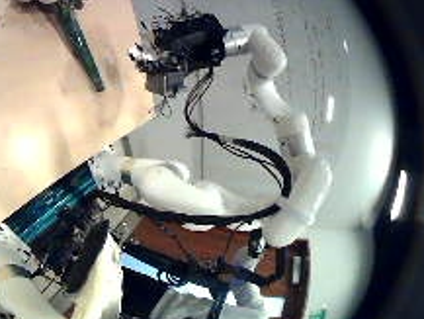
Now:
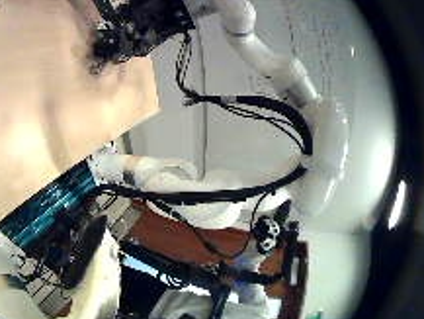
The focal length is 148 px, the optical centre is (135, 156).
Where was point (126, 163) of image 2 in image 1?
[124, 164]
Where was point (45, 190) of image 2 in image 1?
[49, 190]
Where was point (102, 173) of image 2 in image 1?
[102, 174]
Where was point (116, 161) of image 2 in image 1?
[115, 163]
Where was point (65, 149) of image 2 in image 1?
[67, 153]
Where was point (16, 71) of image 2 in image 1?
[23, 85]
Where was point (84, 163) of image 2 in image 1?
[85, 165]
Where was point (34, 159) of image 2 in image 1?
[40, 162]
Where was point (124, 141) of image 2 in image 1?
[122, 143]
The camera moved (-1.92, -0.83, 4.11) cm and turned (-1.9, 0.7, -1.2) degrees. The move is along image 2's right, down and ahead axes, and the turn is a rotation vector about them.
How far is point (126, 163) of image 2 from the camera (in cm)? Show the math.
In image 1: (124, 164)
Lens distortion: small
Corrected for the turn = (124, 164) rotated by (1.9, -0.7, 1.2) degrees = (122, 159)
Shift in x = 122 - 126 = -4 px, too small to triangulate
Estimated depth ≈ 43.2 cm
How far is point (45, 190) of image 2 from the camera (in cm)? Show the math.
In image 1: (49, 190)
Lens distortion: too large to triangulate
Estimated depth ≈ 36.2 cm
